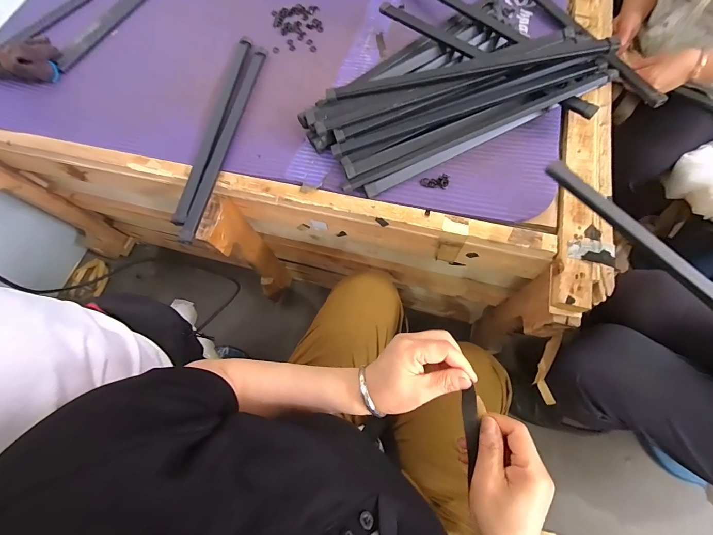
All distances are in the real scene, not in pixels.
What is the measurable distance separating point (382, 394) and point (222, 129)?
541mm

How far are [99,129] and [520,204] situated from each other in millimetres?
1056

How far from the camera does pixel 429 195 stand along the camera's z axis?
51.7cm

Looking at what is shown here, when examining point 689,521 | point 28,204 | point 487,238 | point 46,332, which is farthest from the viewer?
point 28,204

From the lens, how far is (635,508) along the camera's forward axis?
779 millimetres

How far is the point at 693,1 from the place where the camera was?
61.0cm

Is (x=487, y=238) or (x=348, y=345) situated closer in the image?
(x=487, y=238)

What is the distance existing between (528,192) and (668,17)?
0.582 meters

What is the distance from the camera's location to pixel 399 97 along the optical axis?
53.5cm

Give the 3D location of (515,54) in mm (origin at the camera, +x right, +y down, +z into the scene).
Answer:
(264, -354, 540)

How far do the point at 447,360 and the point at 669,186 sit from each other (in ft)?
2.252

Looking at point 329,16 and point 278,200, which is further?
point 329,16

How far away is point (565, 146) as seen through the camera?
1.730 ft

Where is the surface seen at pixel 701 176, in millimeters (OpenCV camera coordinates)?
(638, -168, 598)

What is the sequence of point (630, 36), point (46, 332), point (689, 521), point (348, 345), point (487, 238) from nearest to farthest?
point (46, 332)
point (487, 238)
point (348, 345)
point (630, 36)
point (689, 521)

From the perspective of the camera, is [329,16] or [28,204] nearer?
[329,16]

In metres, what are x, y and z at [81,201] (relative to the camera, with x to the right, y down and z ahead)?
(-0.745, -0.180, 0.876)

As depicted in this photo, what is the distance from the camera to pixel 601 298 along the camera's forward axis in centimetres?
44.5

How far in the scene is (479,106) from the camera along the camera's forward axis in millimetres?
545

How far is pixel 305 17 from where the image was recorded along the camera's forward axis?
0.718 m

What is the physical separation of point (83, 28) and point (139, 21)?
12.0 cm

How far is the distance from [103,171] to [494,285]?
0.820 meters

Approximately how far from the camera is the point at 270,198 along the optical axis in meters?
0.550
